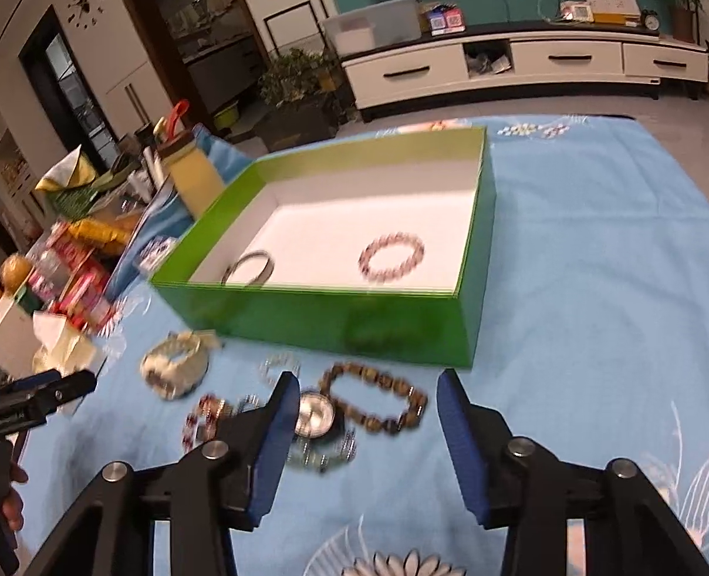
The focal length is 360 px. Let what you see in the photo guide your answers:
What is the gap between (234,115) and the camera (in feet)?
9.900

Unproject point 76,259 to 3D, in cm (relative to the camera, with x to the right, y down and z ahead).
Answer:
(-46.9, -4.8, 47.5)

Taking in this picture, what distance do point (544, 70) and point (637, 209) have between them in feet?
5.333

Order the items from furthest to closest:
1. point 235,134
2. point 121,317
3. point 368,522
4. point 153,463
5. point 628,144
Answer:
point 235,134 → point 121,317 → point 628,144 → point 153,463 → point 368,522

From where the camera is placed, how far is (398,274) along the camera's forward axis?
0.983 ft

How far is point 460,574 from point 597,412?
0.393 ft

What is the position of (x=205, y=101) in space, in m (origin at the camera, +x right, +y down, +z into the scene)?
(-1.329, -1.638, 2.693)

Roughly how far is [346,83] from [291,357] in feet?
6.374

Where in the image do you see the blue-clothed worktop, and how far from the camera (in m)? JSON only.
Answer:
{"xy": [611, 288], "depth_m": 0.218}

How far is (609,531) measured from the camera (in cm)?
4.7

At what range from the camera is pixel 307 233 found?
0.391 meters

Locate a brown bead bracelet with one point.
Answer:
[377,396]

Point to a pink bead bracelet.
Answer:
[392, 256]

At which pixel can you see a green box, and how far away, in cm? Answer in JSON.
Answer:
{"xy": [318, 317], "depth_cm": 23.1}

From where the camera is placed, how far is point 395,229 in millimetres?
346

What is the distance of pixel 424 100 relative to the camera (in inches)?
66.50

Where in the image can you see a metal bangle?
[249, 267]

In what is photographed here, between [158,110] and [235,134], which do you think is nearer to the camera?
[158,110]

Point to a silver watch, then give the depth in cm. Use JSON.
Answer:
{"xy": [316, 415], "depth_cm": 21.4}

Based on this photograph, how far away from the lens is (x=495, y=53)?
146.2cm

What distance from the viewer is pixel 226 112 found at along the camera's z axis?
2.904 m

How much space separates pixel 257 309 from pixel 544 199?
0.912 feet
